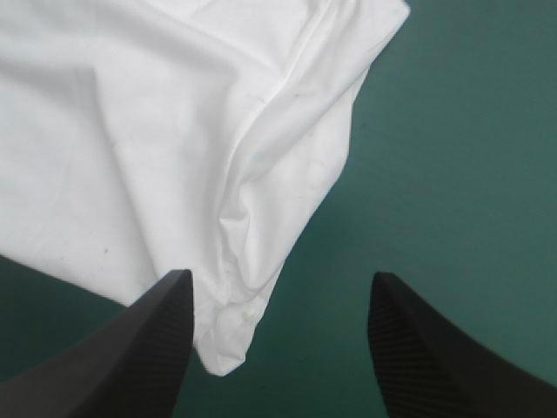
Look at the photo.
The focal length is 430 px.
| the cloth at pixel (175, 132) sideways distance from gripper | 0.07 metres to the left |
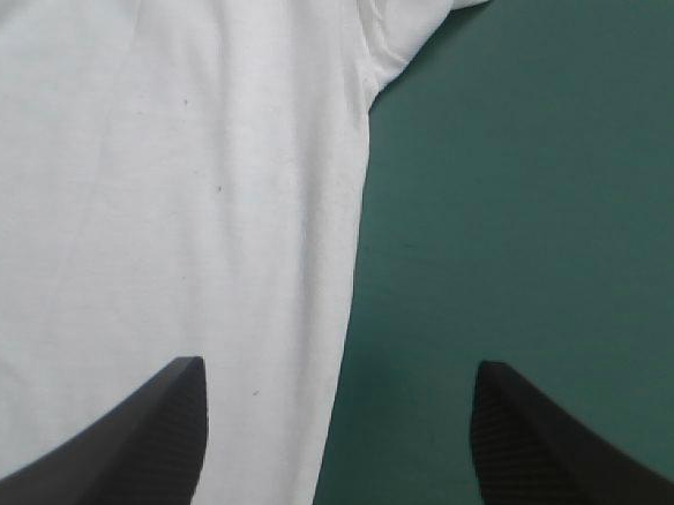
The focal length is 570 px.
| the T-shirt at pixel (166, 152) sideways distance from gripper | 0.09 metres to the left |
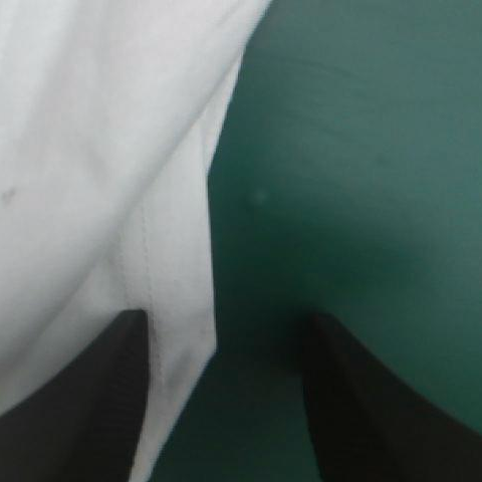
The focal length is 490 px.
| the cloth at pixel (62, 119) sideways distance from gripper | 0.04 metres to the left |
